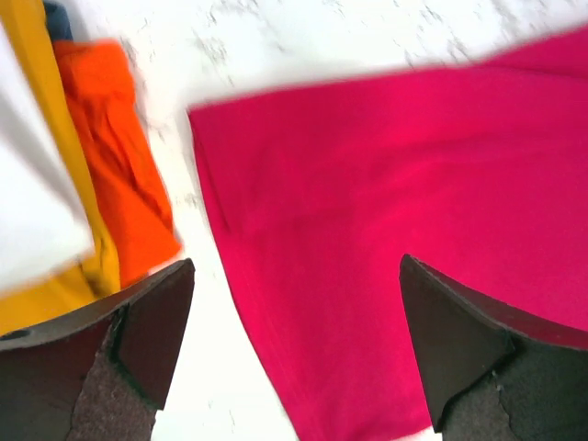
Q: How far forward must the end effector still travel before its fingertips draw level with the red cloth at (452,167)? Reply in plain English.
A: The red cloth is 15.9 cm ahead.
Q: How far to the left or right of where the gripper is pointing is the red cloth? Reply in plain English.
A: Close to 13.8 cm to the right.
